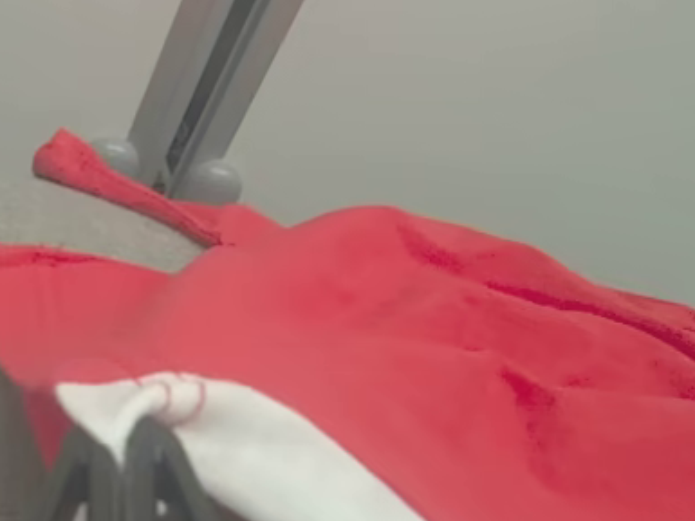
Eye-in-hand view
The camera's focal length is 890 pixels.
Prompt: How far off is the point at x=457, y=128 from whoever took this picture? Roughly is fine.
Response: Approx. 64 cm

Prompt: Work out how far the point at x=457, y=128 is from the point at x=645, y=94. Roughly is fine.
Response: Approx. 12 cm

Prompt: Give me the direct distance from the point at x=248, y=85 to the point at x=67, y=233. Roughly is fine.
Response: Approx. 33 cm

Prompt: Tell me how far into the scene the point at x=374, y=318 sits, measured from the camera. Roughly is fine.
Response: Approx. 27 cm

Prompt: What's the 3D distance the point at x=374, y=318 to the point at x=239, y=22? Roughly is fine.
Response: Approx. 34 cm

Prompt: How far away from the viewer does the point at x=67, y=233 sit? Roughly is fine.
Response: Approx. 26 cm

